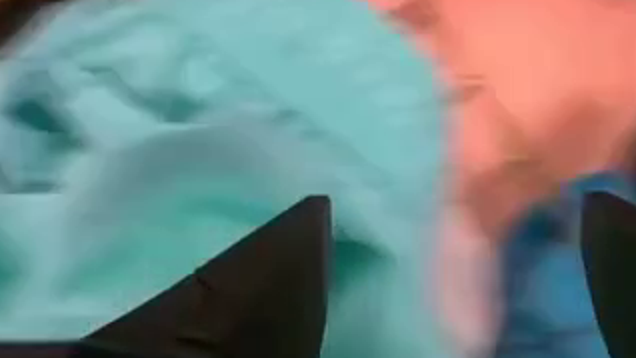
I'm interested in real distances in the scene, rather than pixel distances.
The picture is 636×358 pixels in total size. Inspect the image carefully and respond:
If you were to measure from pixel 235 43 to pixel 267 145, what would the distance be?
37mm

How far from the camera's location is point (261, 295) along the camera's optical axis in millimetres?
73

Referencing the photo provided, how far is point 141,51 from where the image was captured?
0.217m

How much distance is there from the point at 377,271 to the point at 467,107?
0.558 feet

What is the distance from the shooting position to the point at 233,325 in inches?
2.61

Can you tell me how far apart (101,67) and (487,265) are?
0.592 ft

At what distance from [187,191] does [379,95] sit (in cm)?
6.6

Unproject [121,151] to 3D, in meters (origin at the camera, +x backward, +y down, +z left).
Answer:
(-0.205, -0.009, 0.058)

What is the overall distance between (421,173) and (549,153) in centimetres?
16.3

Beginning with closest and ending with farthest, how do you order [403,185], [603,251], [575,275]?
[603,251] < [403,185] < [575,275]

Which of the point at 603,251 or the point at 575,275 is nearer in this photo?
the point at 603,251

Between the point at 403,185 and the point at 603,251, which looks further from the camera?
the point at 403,185

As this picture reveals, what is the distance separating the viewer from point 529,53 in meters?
0.353

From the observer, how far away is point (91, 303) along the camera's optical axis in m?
0.207

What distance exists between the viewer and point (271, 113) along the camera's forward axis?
0.203 m

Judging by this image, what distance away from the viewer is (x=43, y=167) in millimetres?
224

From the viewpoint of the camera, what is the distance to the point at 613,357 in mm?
93

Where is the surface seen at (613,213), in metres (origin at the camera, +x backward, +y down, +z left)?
(-0.092, 0.005, -0.044)

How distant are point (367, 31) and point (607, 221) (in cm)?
13.5

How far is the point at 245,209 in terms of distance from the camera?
0.205m

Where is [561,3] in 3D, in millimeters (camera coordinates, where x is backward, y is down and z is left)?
(-366, -105, -145)

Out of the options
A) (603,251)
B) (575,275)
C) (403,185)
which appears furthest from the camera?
(575,275)
